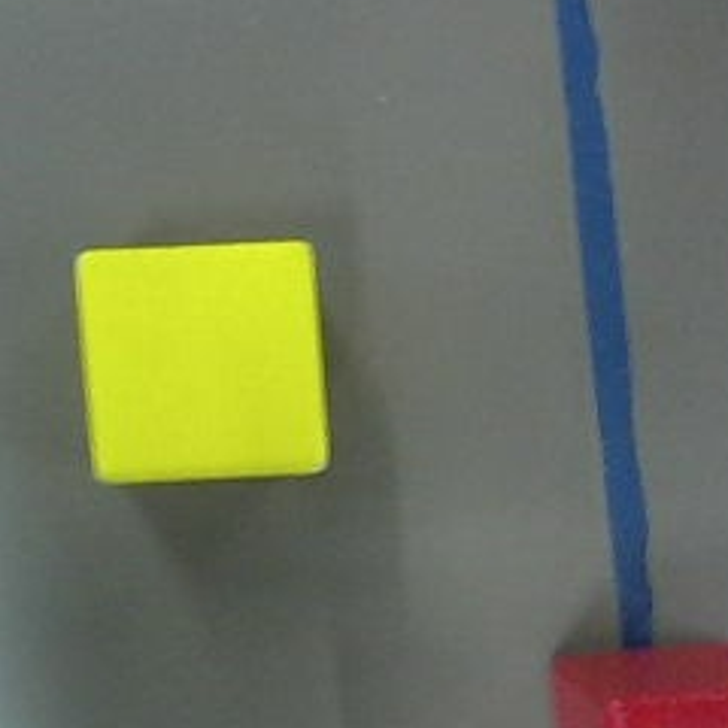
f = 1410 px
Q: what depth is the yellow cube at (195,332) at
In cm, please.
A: 29.7cm
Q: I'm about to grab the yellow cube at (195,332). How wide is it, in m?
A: 0.050m
